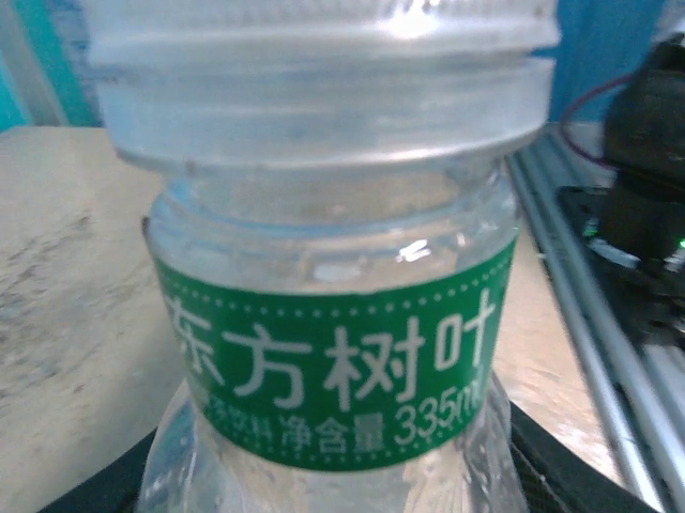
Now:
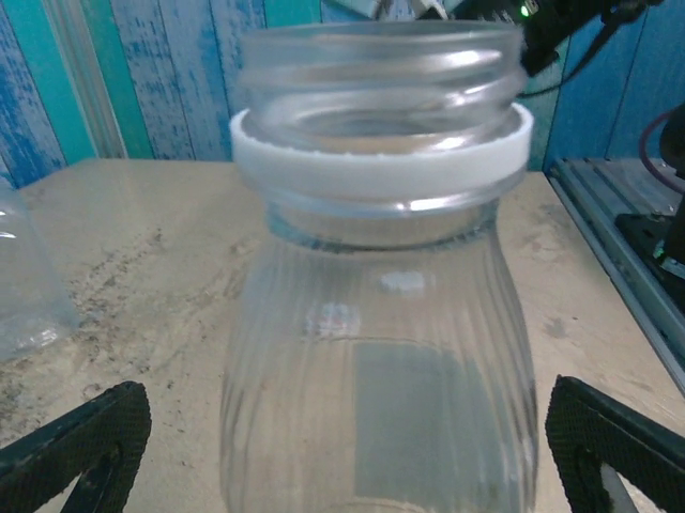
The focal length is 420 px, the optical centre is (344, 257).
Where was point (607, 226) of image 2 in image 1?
[548, 200]
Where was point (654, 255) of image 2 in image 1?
[584, 234]
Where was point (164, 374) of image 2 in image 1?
[73, 377]
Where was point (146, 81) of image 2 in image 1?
[73, 38]
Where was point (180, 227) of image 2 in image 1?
[109, 207]
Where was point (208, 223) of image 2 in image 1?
[139, 203]
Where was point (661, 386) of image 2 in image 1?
[568, 375]
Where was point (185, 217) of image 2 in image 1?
[116, 196]
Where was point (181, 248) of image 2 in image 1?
[107, 232]
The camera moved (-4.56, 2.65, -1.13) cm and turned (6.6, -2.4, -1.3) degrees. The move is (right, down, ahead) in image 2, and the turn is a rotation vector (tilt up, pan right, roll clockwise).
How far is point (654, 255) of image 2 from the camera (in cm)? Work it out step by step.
Same point in image 1: (584, 234)
Lens distortion: small
With the camera's turn undone = (584, 234) rotated by (-6.6, 2.4, 1.3) degrees = (608, 288)
Shift in x = 608 - 654 = -46 px
Pixels from centre = 608 - 344 = 264 px
Depth = (focal length * move right - pixels from centre * move ahead) / shift = (420 * (-4.56) - 264 * (-1.13)) / (-46) = (-1915.2 - (-298.32)) / (-46) = -1616.88 / (-46) = 35.1 cm
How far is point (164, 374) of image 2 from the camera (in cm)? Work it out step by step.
Same point in image 1: (73, 377)
Lens distortion: small
With the camera's turn undone = (73, 377) rotated by (-6.6, 2.4, 1.3) degrees = (84, 421)
Shift in x = 84 - 164 = -80 px
Pixels from centre = 84 - 344 = -260 px
Depth = (focal length * move right - pixels from centre * move ahead) / shift = (420 * (-4.56) - (-260) * (-1.13)) / (-80) = (-1915.2 - 293.8) / (-80) = -2209 / (-80) = 27.6 cm
